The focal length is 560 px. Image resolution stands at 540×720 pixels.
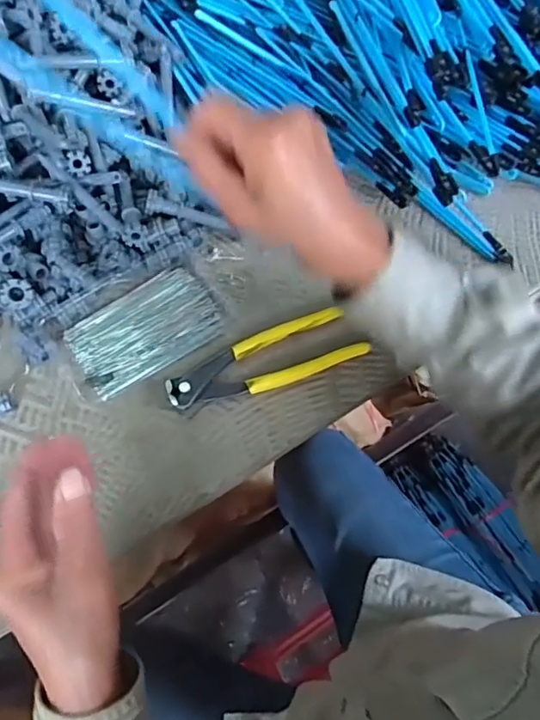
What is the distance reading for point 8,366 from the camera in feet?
1.588

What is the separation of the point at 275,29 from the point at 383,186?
16.9 cm

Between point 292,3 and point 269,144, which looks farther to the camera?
point 292,3

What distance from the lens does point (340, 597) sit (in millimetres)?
607

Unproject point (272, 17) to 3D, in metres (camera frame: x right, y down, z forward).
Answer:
(0.002, -0.303, 0.498)

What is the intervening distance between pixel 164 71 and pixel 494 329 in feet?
1.221

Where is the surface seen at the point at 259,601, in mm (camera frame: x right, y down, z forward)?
(-21, 468, 1094)

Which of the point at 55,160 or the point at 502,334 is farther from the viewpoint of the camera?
the point at 55,160

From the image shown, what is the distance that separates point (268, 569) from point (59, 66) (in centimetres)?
92.6

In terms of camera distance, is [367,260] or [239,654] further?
[239,654]

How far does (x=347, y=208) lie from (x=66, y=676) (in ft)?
0.979

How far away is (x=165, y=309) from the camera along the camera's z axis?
0.492 metres

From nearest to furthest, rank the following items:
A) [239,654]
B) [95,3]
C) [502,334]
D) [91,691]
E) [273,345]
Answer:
[91,691] → [502,334] → [273,345] → [95,3] → [239,654]

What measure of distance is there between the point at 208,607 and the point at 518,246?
0.895 meters

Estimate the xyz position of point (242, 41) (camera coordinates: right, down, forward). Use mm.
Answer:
(-24, -287, 509)

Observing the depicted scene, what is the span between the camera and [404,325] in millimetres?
352

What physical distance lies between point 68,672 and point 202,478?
0.557 ft

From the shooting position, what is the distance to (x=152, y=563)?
0.954 m

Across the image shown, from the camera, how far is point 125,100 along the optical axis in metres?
0.510

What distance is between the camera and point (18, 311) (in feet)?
1.550

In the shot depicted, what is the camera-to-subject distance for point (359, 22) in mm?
472

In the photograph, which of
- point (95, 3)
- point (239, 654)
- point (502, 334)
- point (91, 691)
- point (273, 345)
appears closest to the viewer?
point (91, 691)

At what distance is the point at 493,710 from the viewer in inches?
10.11
